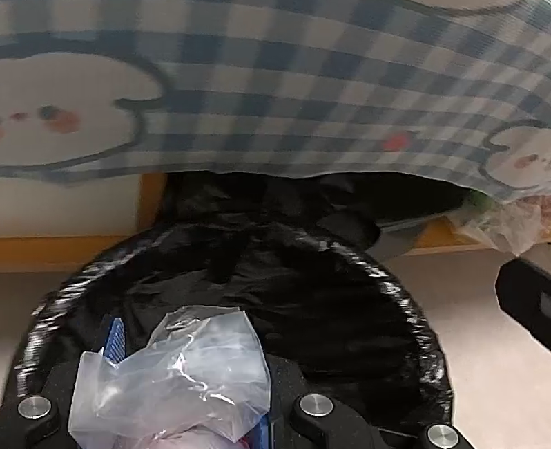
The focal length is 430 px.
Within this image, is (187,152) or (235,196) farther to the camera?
(235,196)

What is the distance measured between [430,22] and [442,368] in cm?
21.7

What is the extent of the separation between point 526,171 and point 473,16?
0.183m

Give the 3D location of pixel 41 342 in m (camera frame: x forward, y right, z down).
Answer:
(0.198, -0.124, 0.065)

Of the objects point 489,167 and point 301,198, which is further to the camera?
point 301,198

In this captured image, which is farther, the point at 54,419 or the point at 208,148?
the point at 208,148

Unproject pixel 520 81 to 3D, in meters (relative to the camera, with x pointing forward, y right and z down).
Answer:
(0.201, 0.143, -0.077)

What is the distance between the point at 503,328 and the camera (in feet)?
2.118

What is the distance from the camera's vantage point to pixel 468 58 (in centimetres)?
17.4

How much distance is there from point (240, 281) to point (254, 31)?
20.6 cm

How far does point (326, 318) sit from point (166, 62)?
23.4cm

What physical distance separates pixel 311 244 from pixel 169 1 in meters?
0.191

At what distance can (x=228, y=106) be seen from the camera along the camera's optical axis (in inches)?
6.98

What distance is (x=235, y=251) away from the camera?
0.284m

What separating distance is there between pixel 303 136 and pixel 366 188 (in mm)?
177

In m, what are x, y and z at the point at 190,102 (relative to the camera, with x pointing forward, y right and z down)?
(0.168, -0.034, -0.050)

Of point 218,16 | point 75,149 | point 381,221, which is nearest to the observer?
point 218,16

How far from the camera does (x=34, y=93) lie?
0.456ft

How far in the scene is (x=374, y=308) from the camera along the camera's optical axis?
29.3 centimetres

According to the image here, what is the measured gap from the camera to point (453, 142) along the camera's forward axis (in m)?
0.256

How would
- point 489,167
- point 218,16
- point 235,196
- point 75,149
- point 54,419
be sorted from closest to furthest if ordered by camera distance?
point 54,419
point 218,16
point 75,149
point 489,167
point 235,196

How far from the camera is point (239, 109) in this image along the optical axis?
18.0cm

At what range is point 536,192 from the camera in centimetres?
33.2
